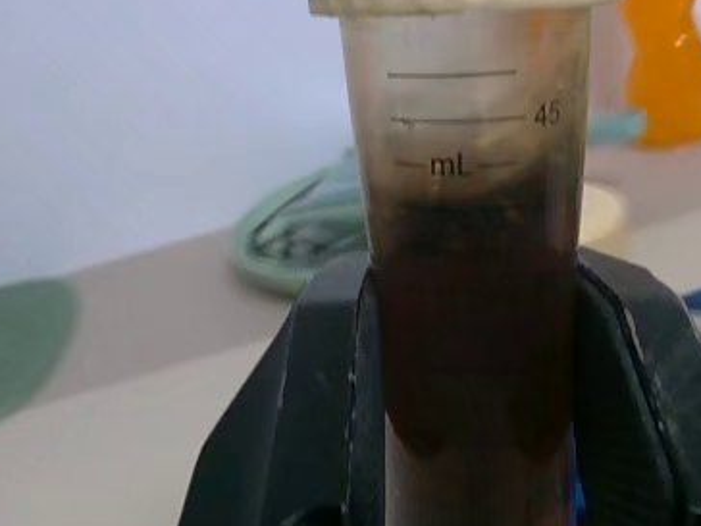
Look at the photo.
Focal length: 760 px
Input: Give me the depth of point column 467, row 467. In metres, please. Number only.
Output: 0.090
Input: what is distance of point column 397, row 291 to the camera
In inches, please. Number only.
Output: 3.4
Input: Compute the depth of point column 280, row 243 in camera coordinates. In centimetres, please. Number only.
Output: 47.1
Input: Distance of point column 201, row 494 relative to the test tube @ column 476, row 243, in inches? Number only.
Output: 1.4
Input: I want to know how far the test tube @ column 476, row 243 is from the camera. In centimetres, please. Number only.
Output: 8.0
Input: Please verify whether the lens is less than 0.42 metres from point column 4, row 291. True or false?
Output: false
